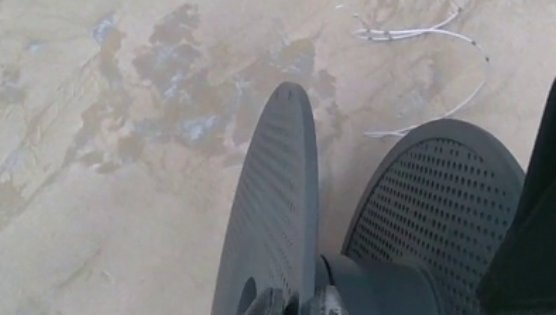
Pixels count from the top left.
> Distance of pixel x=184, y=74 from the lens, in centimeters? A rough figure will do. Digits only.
40
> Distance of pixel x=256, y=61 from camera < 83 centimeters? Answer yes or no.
Yes
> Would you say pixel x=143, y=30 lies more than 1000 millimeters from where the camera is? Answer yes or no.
No
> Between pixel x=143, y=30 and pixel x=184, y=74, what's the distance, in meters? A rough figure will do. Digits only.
0.05
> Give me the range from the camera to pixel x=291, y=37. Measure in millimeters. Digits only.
398
